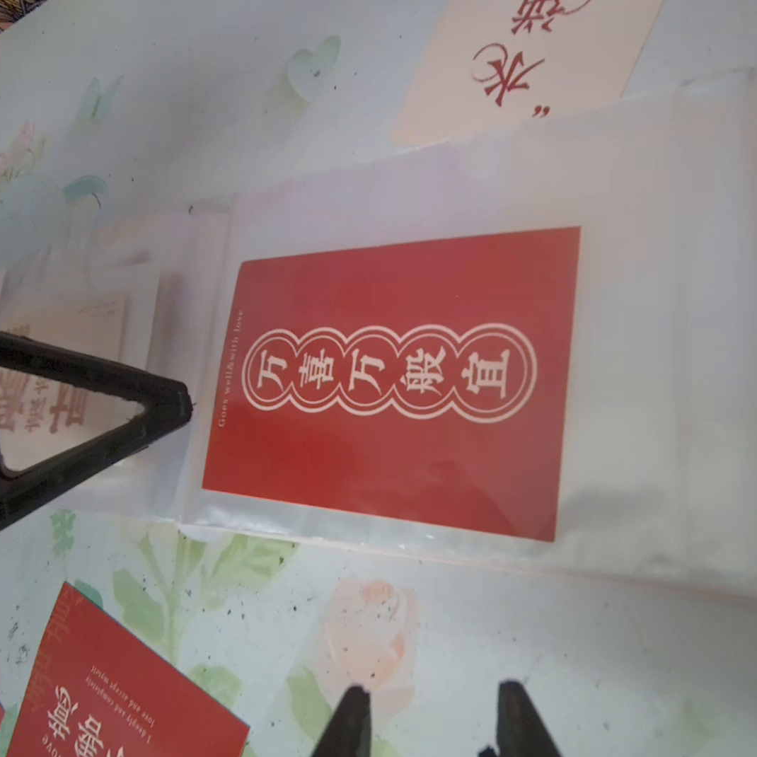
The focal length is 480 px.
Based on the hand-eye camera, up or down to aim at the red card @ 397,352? up
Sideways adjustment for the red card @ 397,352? 0.5 inches left
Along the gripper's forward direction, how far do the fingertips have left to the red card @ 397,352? 4.2 inches
